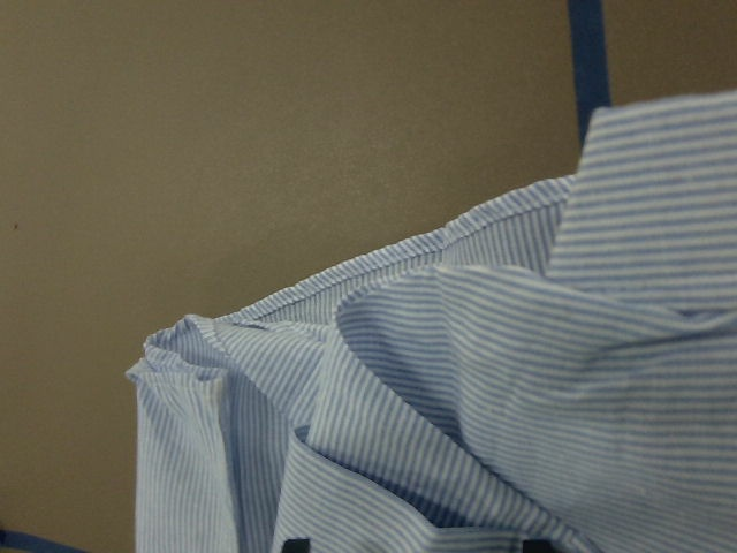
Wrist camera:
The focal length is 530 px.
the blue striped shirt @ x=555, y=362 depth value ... 11.5 cm.
